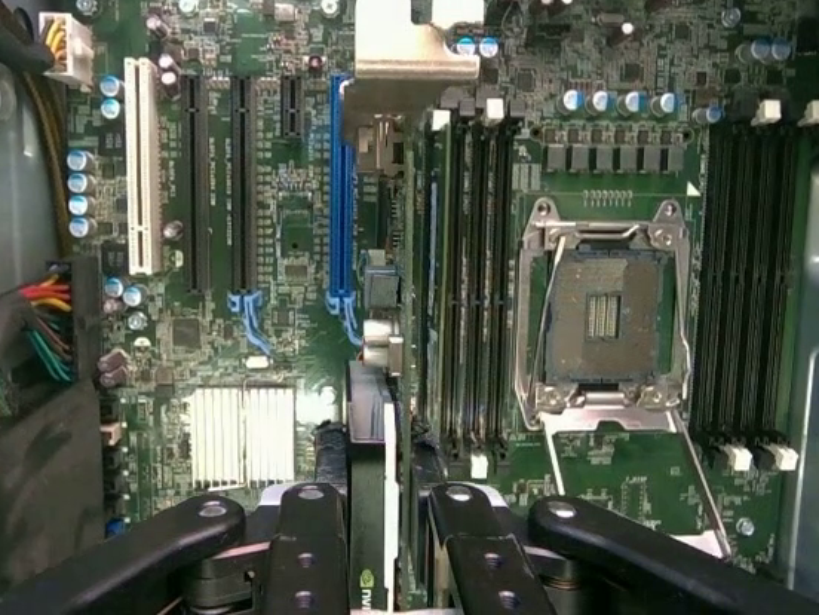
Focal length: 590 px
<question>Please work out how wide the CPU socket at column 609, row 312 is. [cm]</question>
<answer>7.6 cm</answer>
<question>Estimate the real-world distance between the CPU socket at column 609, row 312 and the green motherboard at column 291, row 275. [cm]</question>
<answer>14.0 cm</answer>
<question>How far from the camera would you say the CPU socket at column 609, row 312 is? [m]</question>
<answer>0.256 m</answer>
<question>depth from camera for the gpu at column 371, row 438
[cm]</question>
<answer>13.1 cm</answer>
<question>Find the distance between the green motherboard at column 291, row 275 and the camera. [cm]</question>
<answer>25.1 cm</answer>
